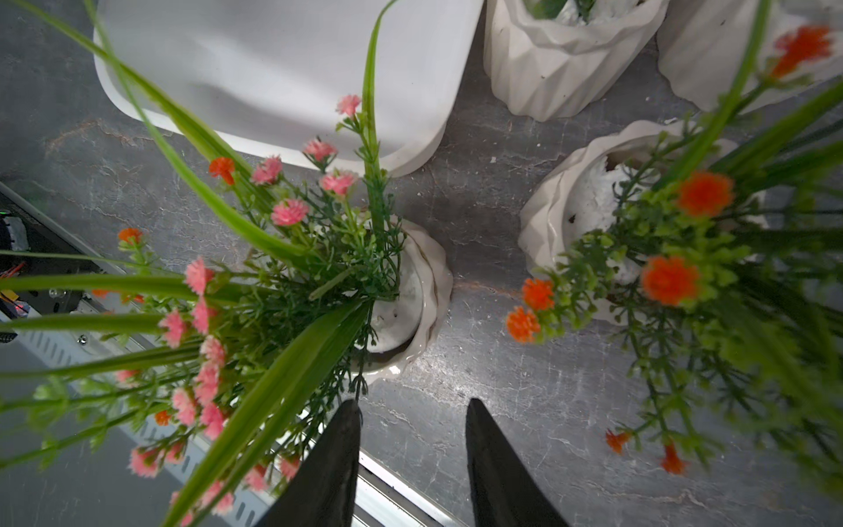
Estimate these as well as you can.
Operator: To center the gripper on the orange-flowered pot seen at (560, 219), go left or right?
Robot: It's right for the orange-flowered pot seen at (560, 219).
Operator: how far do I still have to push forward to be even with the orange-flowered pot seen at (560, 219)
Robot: 6.6 centimeters.
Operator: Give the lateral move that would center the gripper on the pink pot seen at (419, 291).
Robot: Roughly 0.1 centimeters right for the pink pot seen at (419, 291).
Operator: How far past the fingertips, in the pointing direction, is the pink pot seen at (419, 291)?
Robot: Looks like 6.8 centimeters.
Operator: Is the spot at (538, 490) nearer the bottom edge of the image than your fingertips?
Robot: Yes.
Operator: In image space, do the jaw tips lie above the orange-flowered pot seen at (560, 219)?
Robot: No.
